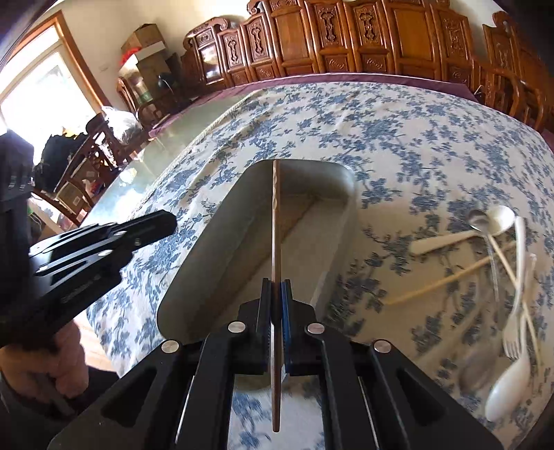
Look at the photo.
nearer of the spot at (131, 244) and the spot at (313, 213):
The spot at (131, 244)
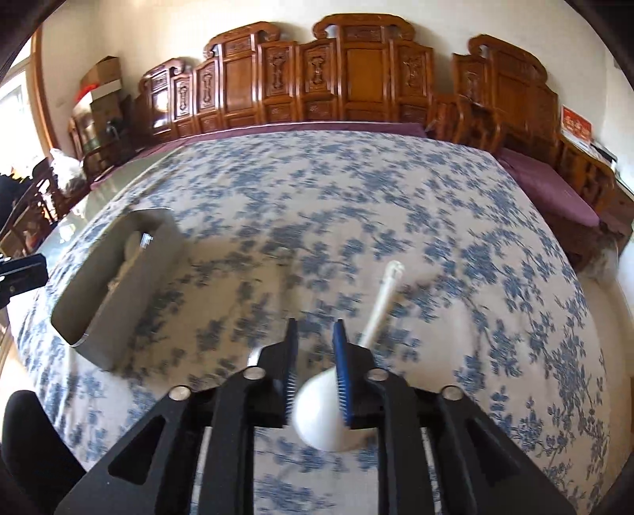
nearer of the spot at (509, 384) and the spot at (403, 200):
The spot at (509, 384)
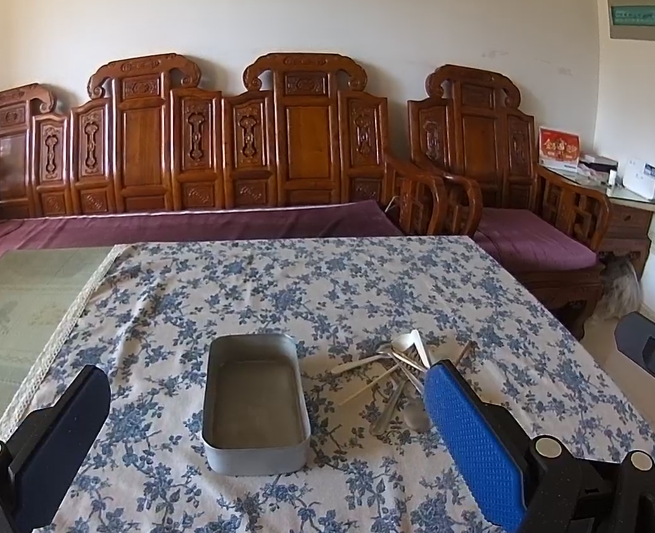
nearer of the spot at (194, 352) and the spot at (113, 163):
The spot at (194, 352)
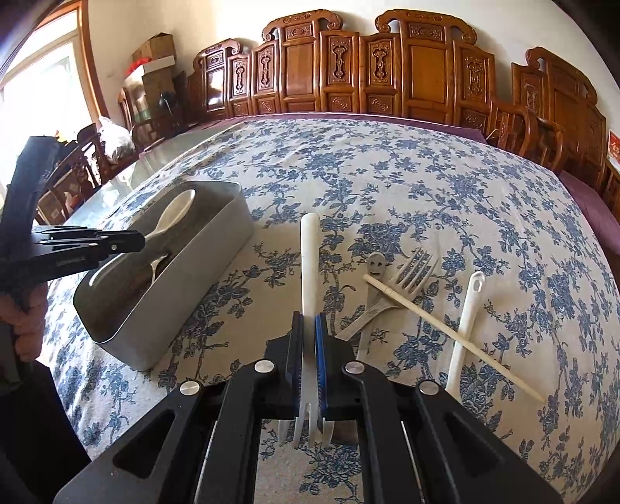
nearer of the spot at (240, 323) and the spot at (486, 403):
The spot at (486, 403)
